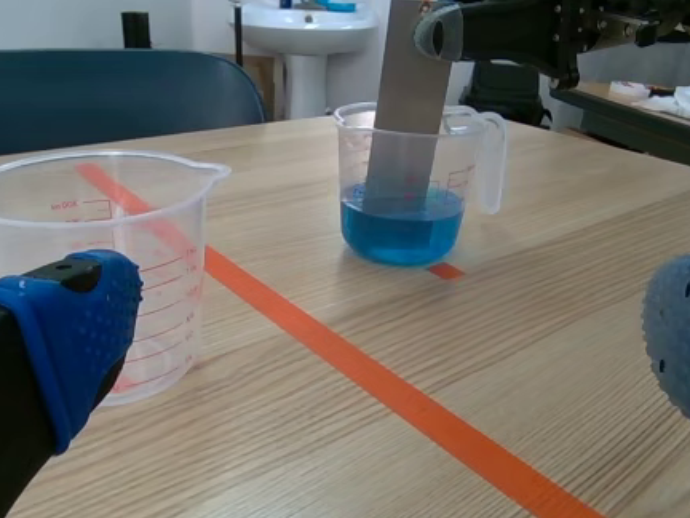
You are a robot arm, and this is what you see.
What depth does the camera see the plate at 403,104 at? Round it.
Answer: About 37 centimeters
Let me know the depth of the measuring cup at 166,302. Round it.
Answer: About 24 centimeters
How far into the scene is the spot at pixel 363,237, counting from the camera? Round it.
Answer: About 39 centimeters
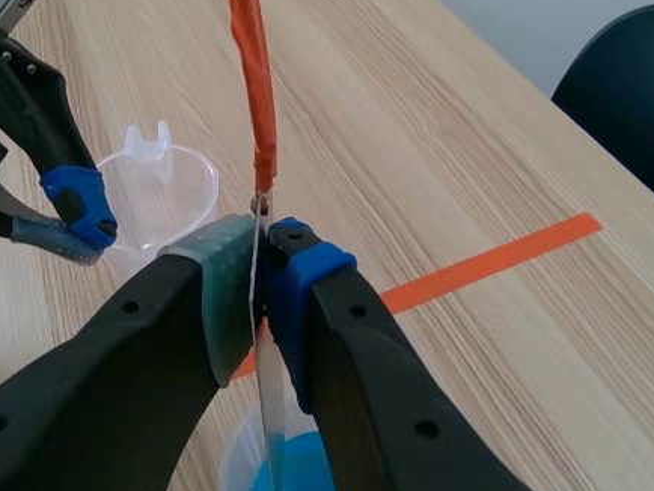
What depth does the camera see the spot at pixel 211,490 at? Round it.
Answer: About 35 centimeters
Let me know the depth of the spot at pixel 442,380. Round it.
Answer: About 39 centimeters
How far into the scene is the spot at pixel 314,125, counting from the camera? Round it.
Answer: About 54 centimeters
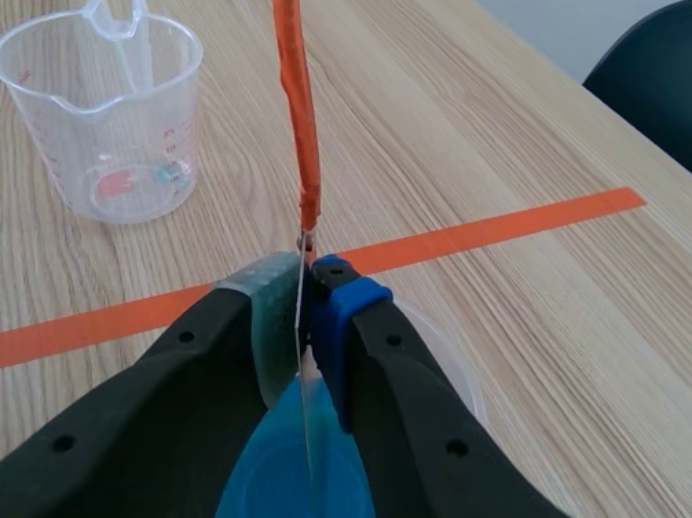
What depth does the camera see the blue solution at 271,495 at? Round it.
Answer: About 21 centimeters
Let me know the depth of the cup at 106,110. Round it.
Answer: About 23 centimeters
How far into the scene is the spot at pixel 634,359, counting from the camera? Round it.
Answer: About 27 centimeters
